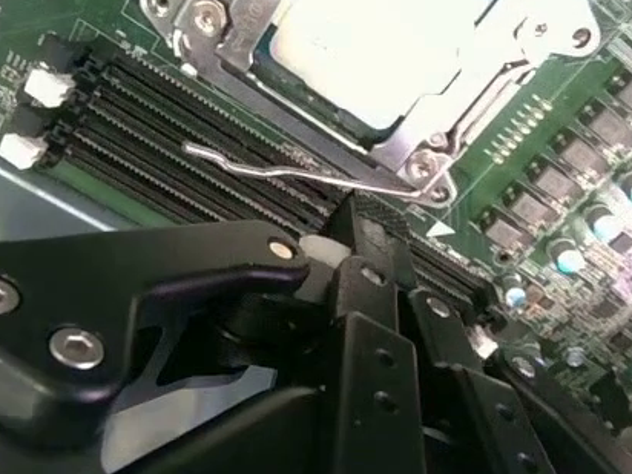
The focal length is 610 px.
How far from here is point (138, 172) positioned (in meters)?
0.184

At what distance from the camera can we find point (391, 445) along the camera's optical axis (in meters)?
0.076

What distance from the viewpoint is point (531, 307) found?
207 millimetres

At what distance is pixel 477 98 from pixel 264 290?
0.090m

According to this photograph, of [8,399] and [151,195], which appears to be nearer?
[8,399]

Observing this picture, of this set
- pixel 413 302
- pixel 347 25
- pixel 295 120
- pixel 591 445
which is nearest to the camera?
pixel 591 445

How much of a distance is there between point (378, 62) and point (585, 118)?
6.2 cm

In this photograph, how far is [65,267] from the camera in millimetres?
84

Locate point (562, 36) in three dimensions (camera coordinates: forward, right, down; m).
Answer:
(0.160, 0.064, -0.053)

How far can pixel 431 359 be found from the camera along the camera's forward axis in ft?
0.358

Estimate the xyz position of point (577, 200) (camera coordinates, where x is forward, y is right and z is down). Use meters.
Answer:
(0.187, 0.081, -0.011)

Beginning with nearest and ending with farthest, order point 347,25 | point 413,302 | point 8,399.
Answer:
point 8,399, point 413,302, point 347,25

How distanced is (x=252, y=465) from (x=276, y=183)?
0.393ft

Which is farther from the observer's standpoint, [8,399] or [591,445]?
[591,445]

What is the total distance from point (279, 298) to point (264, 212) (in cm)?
8.0

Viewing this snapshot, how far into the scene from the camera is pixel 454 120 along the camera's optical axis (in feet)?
0.553

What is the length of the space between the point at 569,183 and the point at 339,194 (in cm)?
6.7

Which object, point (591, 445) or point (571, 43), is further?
point (571, 43)

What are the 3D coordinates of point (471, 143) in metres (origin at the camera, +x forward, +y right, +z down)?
(0.178, 0.046, -0.027)

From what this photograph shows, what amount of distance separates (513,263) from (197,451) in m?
0.152

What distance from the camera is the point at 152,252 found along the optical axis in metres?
0.097

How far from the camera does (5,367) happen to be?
6.7 cm

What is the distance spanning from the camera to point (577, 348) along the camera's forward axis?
0.217 meters
